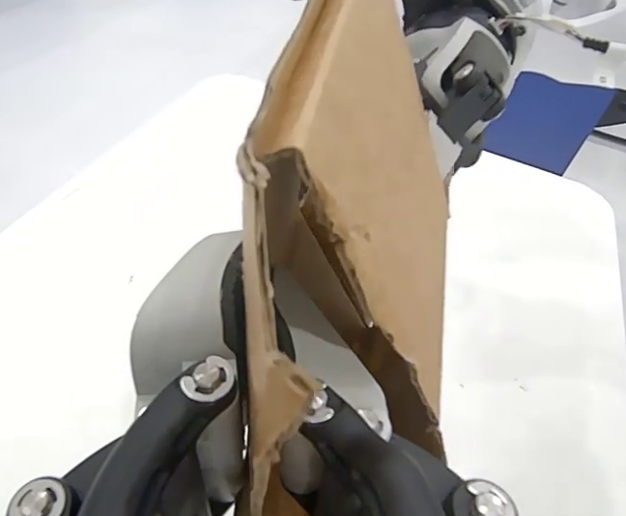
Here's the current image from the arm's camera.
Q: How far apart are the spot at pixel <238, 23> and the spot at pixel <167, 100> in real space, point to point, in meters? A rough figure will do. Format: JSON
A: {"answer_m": 1.0}
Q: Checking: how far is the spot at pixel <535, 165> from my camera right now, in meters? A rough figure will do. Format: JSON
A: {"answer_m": 1.5}
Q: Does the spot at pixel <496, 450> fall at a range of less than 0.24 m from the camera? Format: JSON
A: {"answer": false}
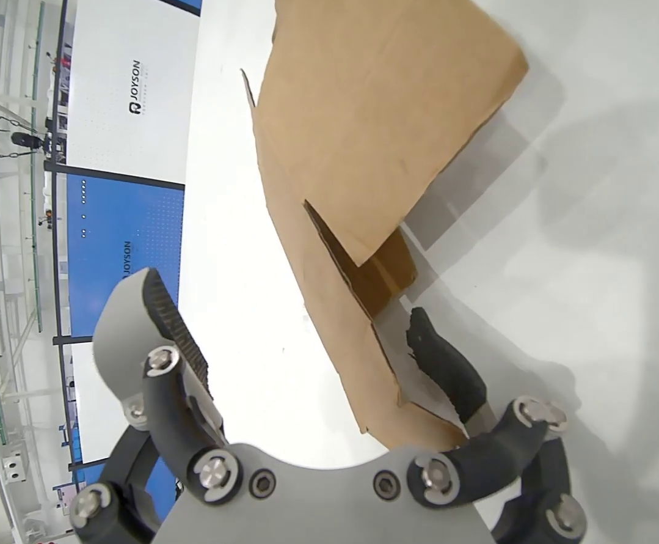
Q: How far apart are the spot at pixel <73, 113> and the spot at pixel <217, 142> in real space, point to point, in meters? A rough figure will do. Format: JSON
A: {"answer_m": 2.6}
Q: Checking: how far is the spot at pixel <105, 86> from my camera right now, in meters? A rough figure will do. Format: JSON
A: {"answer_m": 2.1}
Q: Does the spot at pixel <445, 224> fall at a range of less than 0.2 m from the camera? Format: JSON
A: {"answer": true}
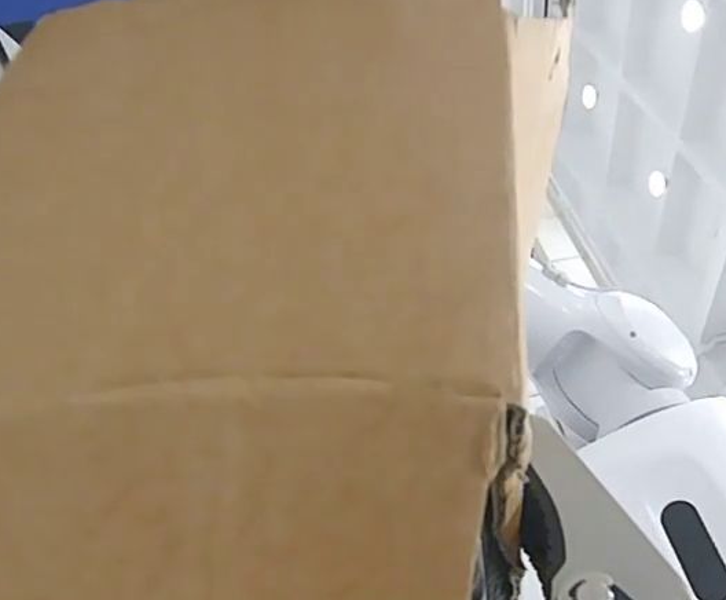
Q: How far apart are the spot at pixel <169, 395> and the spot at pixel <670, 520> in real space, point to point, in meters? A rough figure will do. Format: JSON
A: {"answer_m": 0.4}
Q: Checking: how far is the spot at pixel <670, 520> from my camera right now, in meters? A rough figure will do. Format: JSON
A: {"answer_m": 0.4}
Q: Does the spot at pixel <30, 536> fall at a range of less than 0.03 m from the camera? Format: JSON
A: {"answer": false}
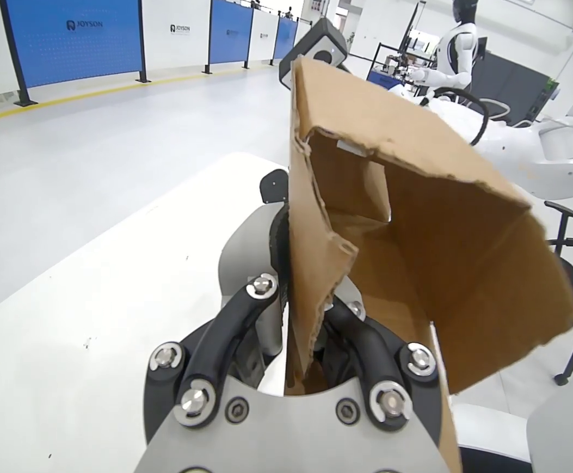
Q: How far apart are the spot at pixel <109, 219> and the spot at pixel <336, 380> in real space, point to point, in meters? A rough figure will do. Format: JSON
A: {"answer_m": 1.6}
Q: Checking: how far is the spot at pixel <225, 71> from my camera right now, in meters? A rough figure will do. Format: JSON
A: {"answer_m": 4.3}
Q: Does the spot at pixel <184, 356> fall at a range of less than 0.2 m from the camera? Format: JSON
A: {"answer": true}
